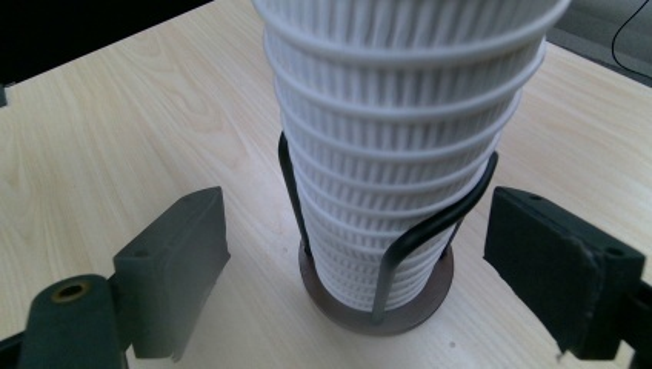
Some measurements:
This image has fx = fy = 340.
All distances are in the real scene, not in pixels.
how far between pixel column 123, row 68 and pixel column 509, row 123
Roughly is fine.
roughly 0.43 m
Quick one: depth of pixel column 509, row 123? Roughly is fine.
roughly 0.31 m
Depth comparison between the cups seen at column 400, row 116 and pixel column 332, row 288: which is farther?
pixel column 332, row 288
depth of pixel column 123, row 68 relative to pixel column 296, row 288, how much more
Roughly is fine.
roughly 0.16 m
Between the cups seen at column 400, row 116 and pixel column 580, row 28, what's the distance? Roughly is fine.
roughly 1.79 m
